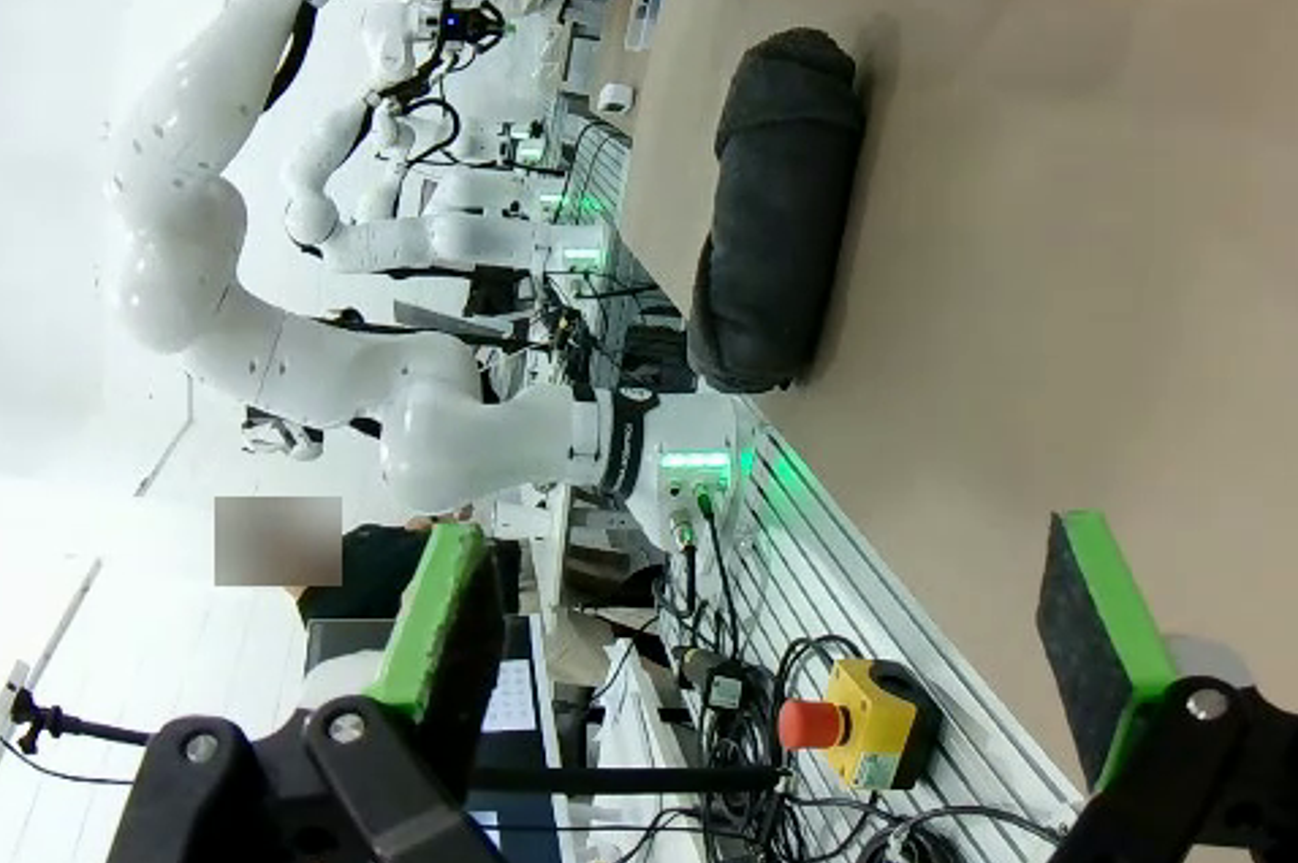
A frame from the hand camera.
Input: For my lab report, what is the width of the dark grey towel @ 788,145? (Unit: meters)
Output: about 0.075 meters
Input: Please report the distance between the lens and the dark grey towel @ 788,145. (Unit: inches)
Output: about 21.2 inches
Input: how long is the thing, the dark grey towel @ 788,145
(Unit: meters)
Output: about 0.216 meters
